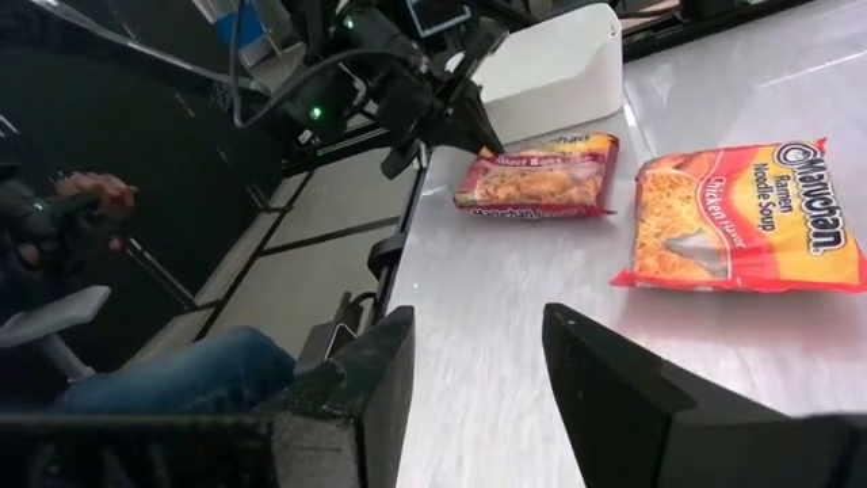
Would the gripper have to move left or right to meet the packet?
Right.

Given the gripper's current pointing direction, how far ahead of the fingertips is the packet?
10.5 inches.

